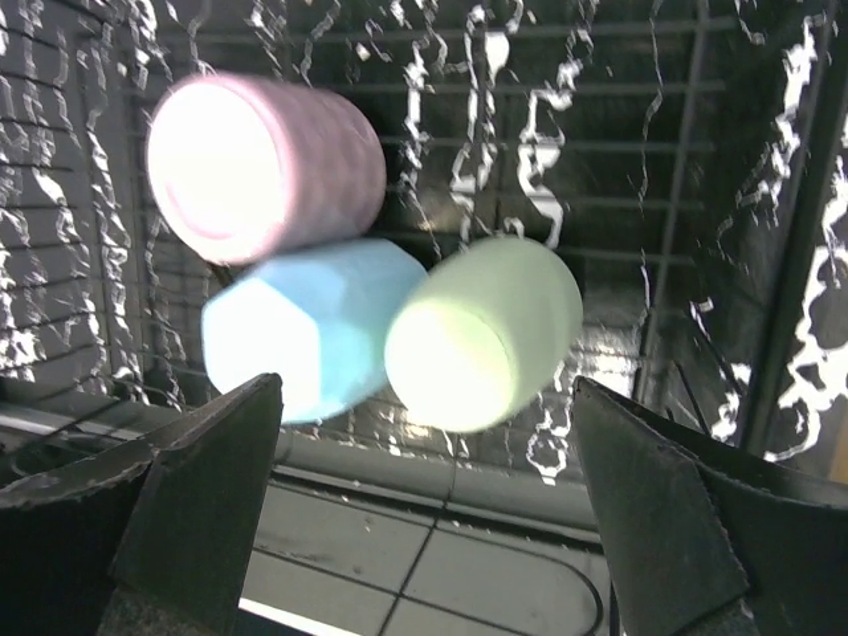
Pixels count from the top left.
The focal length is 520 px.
Question: A crop window is centered on the mauve cup at (x=266, y=166). To re-center it on the green cup at (x=481, y=337), which way should it slide, right or left?
Answer: right

Question: Scanning the photo from the right edge inward, does the mauve cup at (x=266, y=166) show up earlier than the green cup at (x=481, y=337)?
Answer: no

Question: Sliding a ruler held flat across the picture from its bottom edge upward, which of the mauve cup at (x=266, y=166) or the green cup at (x=481, y=337) does the ruler reach first?
Answer: the green cup

